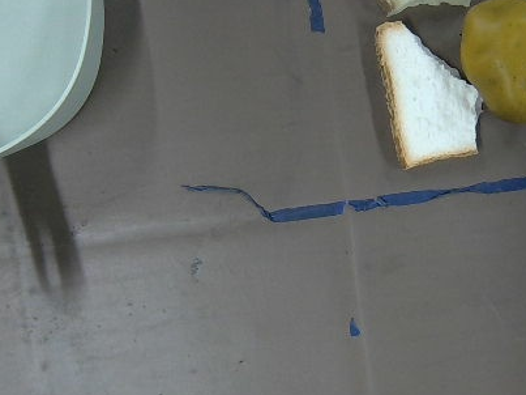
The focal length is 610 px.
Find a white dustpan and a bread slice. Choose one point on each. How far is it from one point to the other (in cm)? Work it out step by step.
White dustpan: pixel (11, 15), depth: about 44.8 cm
Bread slice: pixel (433, 106), depth: about 45.4 cm
Difference in the image plane: about 32.1 cm
Depth difference = 45.4 - 44.8 = 0.6 cm
Distance = sqrt(difference in the image plane^2 + depth difference^2) = sqrt(32.1^2 + 0.6^2) = 32.1 cm
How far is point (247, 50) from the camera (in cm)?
46.0
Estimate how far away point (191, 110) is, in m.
0.461
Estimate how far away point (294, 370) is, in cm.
47.9
